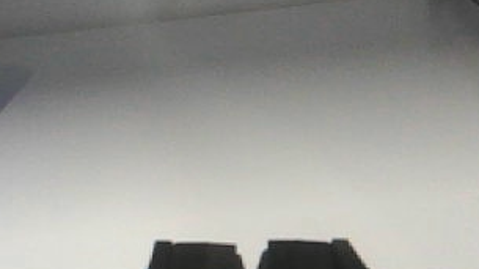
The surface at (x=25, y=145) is 0.000 m above the shelf.
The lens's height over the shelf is 0.128 m.
